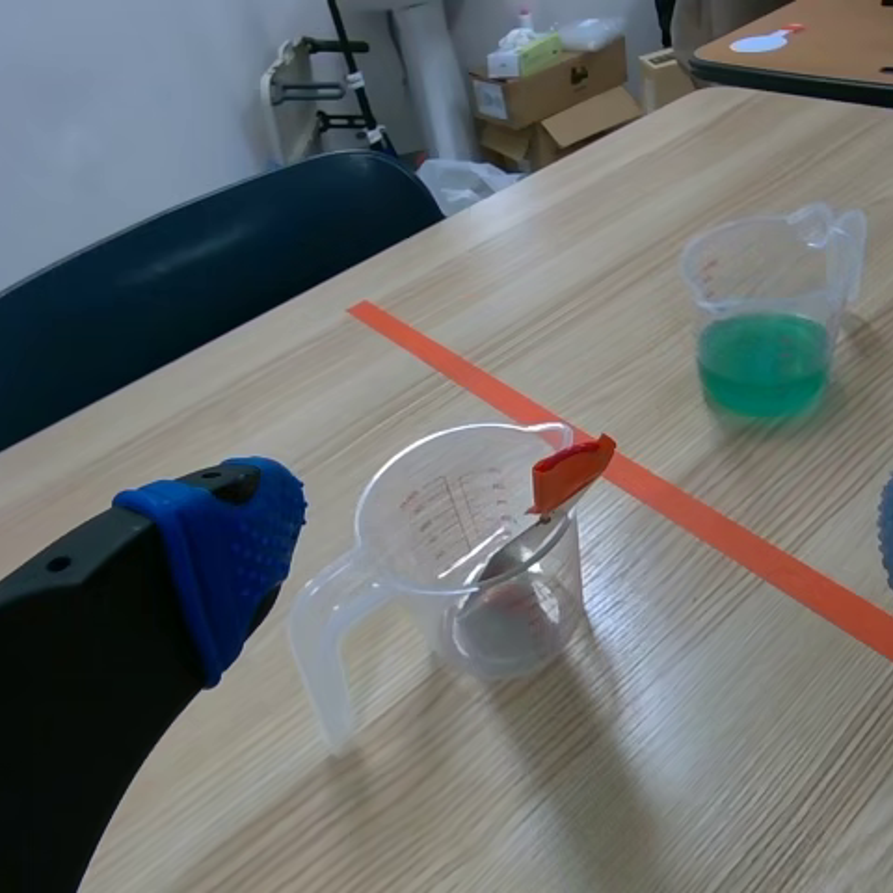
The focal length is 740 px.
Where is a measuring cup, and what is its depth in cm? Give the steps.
Pixel: (447, 501)
Edge pixels: (396, 456), (487, 678)
Size in the image = √((487 − 396)² + (678 − 456)²) = 240 px
True size ≈ 10.7 cm
Depth = focal length × true size ÷ size in the image = 740 × 10.7 ÷ 240 = 33.0 cm
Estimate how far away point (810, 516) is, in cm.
36.8
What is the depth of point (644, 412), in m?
0.448
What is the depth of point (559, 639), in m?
0.321
